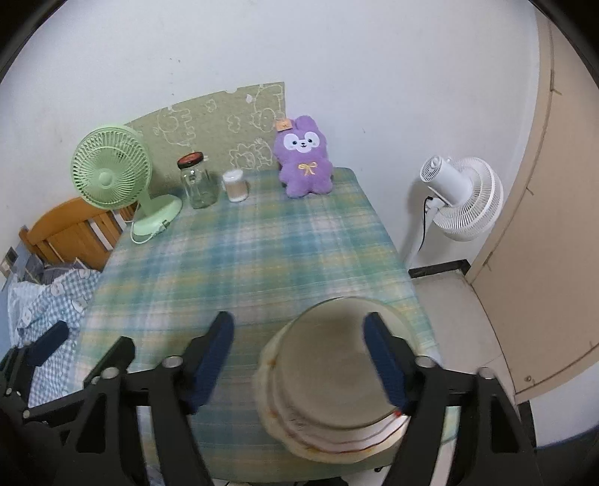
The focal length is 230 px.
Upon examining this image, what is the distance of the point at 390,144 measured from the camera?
24.95 inches

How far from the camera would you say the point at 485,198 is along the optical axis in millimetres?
476

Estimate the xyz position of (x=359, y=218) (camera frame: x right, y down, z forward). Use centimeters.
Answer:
(13.9, -8.6, 50.4)

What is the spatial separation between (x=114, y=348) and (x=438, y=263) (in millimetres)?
1411

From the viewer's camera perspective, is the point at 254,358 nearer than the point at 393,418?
No

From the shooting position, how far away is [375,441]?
0.181 metres

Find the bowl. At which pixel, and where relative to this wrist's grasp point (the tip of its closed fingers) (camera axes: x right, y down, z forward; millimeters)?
[330,369], offset (26, 60, 48)

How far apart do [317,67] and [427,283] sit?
48.16 inches

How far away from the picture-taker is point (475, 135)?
1.920ft

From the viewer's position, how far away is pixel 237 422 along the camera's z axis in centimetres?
24.5

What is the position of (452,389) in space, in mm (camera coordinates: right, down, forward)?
(57, 49, 60)

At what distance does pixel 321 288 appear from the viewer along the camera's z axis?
386 mm

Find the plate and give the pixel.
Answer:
(318, 445)

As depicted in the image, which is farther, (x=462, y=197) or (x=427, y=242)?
(x=427, y=242)

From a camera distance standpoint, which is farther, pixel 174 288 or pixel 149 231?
pixel 149 231

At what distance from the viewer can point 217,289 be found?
398mm

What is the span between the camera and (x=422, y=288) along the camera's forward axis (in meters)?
1.182

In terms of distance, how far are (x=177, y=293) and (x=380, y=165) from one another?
691 millimetres

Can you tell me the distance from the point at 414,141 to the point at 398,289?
0.549 m
